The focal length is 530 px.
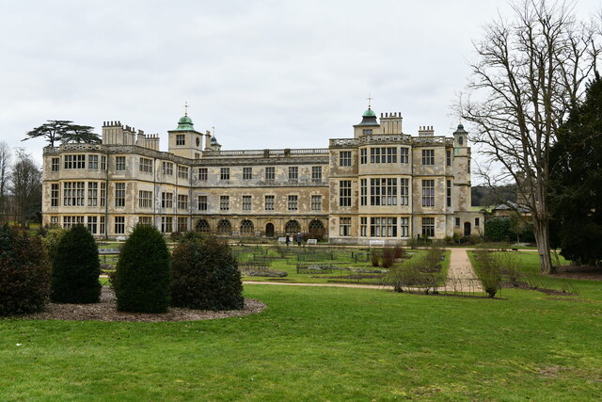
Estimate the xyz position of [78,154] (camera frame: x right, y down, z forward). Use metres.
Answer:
(-19.53, -4.05, 46.47)

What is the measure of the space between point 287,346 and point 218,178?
158 ft

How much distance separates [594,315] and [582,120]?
45.1 feet

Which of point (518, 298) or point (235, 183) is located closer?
point (518, 298)

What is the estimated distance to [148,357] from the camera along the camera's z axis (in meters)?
8.35

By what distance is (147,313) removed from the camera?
1180cm

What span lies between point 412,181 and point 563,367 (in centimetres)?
3699

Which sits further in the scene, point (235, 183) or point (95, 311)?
point (235, 183)

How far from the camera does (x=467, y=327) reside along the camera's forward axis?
11781mm

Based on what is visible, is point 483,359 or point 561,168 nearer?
point 483,359

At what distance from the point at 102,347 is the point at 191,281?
4.27 m

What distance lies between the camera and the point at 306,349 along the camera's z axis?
921 centimetres

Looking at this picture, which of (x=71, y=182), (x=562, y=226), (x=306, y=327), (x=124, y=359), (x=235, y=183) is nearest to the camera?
(x=124, y=359)

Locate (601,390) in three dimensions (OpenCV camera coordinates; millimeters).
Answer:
(4373, 2751, 7703)

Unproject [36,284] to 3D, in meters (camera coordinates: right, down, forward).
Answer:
(-5.63, 1.78, 11.26)

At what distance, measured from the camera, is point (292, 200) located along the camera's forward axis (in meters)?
54.8

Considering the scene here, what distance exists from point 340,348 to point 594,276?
1926cm

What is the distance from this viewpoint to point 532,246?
159ft

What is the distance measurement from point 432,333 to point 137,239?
6860mm

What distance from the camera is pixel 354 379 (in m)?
7.59

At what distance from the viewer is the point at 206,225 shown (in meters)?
56.6

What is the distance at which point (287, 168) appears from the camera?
5503cm

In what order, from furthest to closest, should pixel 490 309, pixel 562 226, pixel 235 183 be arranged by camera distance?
pixel 235 183
pixel 562 226
pixel 490 309
